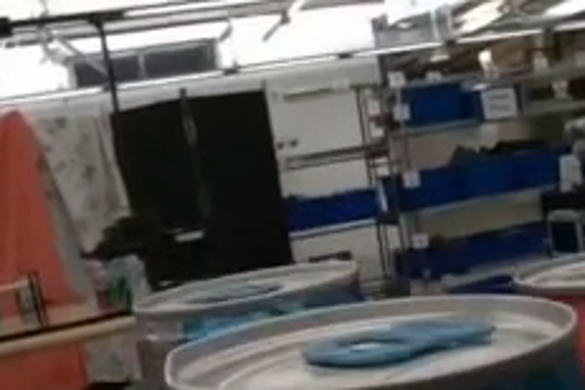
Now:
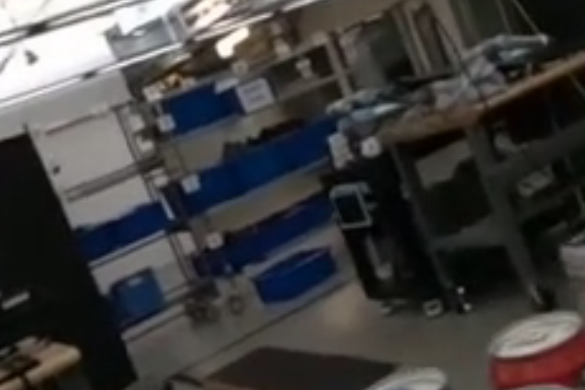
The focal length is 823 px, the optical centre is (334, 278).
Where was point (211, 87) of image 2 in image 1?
[457, 85]
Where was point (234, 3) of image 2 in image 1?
[504, 12]
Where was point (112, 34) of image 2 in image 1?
[379, 22]
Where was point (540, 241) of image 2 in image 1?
out of view
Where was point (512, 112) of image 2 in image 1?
out of view
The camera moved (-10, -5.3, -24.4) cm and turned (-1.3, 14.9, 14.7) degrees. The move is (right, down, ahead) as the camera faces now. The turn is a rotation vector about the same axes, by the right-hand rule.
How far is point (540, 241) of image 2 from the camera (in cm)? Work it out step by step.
In image 1: out of view, so can't triangulate
Depth by eye ≈ 379.2 cm
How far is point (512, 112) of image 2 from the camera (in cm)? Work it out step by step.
In image 1: out of view, so can't triangulate
Depth by eye ≈ 365.2 cm
